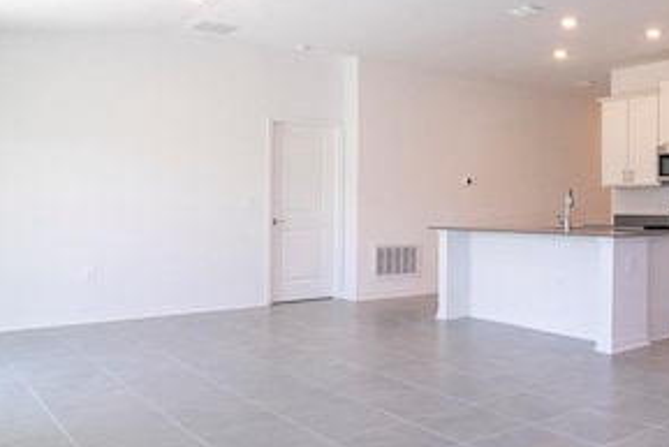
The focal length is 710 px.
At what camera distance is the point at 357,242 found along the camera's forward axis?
788 centimetres

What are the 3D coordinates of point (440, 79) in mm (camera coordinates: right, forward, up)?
(1298, 8413, 1729)

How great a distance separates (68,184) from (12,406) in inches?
114

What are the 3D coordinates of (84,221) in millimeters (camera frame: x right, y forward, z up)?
(-2132, 6858, 31)

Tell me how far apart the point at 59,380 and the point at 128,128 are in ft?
9.29

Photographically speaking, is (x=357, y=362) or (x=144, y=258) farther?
(x=144, y=258)

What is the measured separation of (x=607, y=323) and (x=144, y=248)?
14.1 ft

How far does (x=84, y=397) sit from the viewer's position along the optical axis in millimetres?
4397

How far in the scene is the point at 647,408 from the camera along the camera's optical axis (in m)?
3.53

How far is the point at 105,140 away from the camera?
6.89 metres

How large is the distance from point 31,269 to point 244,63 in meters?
2.69

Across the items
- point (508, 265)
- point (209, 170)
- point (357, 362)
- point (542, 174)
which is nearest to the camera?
point (357, 362)

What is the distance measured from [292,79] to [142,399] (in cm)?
429

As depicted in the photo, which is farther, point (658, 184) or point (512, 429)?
point (658, 184)

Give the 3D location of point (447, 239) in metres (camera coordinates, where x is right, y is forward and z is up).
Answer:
(1.07, 6.50, -0.15)

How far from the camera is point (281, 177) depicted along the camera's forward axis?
7776mm

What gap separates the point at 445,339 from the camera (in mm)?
5587

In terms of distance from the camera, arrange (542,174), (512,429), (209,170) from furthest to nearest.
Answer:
1. (542,174)
2. (209,170)
3. (512,429)

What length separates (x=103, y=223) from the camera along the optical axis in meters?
6.91

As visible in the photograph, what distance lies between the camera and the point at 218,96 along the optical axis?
732cm

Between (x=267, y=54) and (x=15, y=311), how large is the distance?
10.8ft

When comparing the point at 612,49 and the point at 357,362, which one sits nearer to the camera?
the point at 357,362

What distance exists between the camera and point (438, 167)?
8.42m
